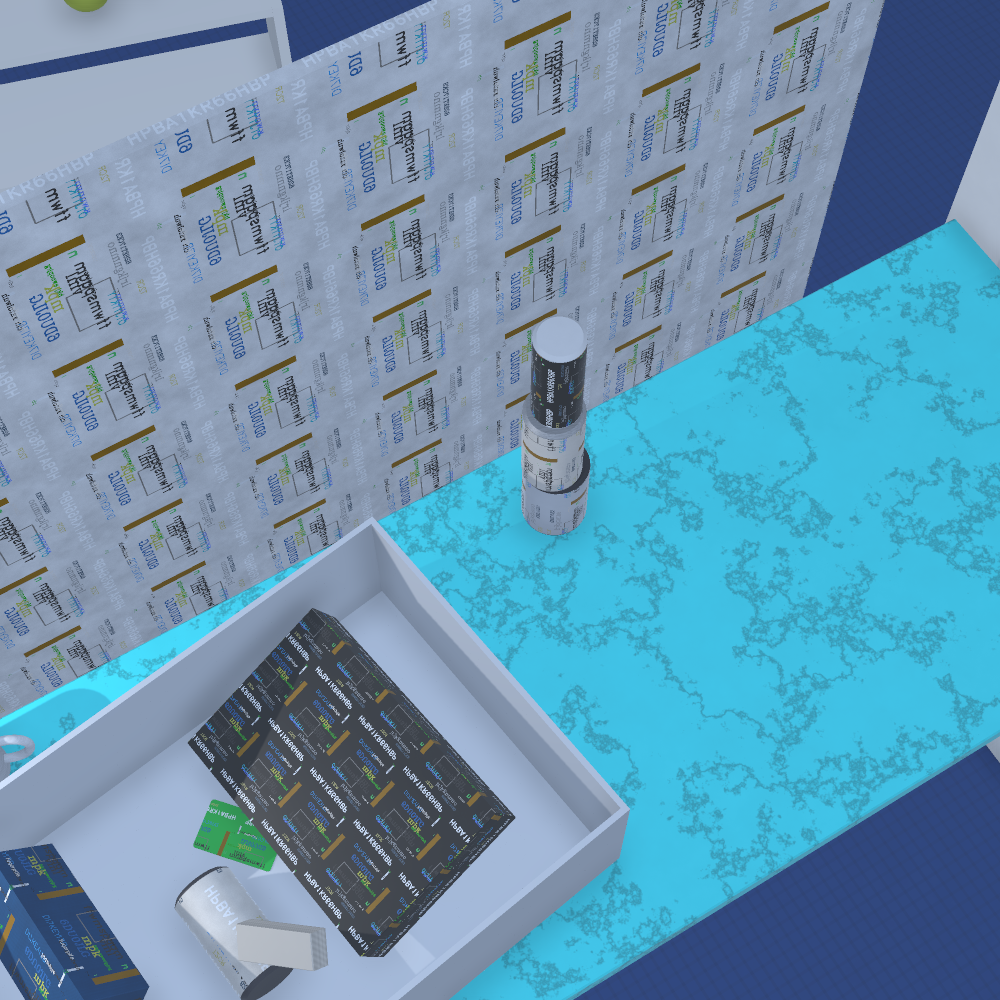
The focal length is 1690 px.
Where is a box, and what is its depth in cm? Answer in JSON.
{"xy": [349, 783], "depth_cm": 167.2}
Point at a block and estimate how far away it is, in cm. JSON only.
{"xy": [282, 944], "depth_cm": 157.9}
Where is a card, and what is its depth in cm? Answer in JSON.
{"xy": [233, 837], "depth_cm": 175.1}
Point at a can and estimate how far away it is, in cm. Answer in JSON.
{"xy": [216, 929], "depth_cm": 164.6}
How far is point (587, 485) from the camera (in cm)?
185.3
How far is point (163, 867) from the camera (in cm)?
173.8
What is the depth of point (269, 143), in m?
1.66
